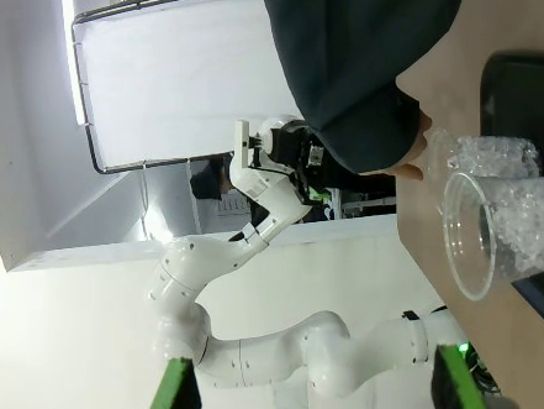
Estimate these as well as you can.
**Question:** I need to know: is the surface at (x=84, y=231) over 4.5 m from the camera?
**Answer:** no

**Question:** What's the z-distance of the surface at (x=505, y=281) from the camera?
**Answer:** approximately 0.27 m

**Question:** Estimate the camera's range to the surface at (x=362, y=234).
**Answer:** approximately 1.91 m

**Question:** How far does the surface at (x=84, y=231) sit from the surface at (x=14, y=215)?
**Answer:** approximately 0.81 m

**Question:** Using depth, how far is the surface at (x=111, y=15) from the surface at (x=36, y=220)?
**Answer:** approximately 1.29 m

**Question:** Camera-to-surface at (x=36, y=220) range?
**Answer:** approximately 2.42 m

